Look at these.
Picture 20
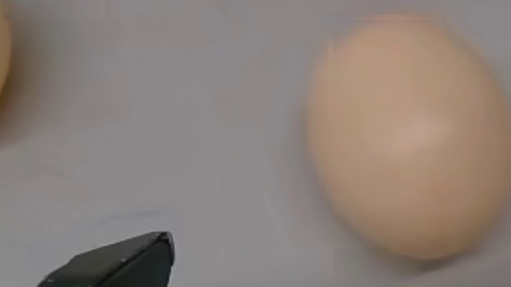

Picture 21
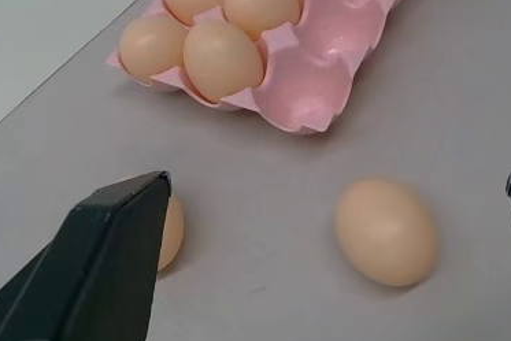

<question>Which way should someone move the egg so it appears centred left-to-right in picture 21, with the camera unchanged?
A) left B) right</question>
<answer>A</answer>
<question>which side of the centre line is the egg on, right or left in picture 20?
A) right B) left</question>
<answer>A</answer>
